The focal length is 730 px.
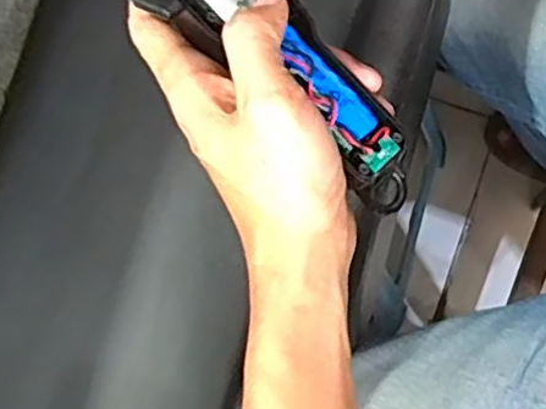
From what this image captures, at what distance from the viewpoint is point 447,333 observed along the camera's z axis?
1.869 ft

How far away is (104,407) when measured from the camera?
0.488 metres

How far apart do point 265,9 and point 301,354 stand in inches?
5.60

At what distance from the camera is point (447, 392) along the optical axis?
530mm

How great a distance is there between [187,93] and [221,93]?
0.015m

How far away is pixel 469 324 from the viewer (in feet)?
1.865

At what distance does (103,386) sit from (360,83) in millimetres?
273

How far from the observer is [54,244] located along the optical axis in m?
0.512

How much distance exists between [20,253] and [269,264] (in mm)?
264

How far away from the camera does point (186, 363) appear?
1.641ft

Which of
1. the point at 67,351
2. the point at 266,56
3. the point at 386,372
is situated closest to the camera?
the point at 266,56

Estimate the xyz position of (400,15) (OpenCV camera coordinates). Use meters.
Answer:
(0.095, -0.141, 0.532)

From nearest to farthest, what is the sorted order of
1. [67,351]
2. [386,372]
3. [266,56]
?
1. [266,56]
2. [67,351]
3. [386,372]

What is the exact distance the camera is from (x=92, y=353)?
0.496 m

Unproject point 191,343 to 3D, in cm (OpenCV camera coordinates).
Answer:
(-5.1, 9.2, 50.4)

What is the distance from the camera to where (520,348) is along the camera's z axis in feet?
1.707

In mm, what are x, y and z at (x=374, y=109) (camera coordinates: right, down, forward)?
(47, -44, 333)

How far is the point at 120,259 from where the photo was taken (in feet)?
1.668

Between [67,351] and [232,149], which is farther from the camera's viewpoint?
[67,351]

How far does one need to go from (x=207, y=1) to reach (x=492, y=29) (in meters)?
0.388

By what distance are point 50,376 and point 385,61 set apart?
0.994ft

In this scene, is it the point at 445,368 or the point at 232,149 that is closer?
the point at 232,149
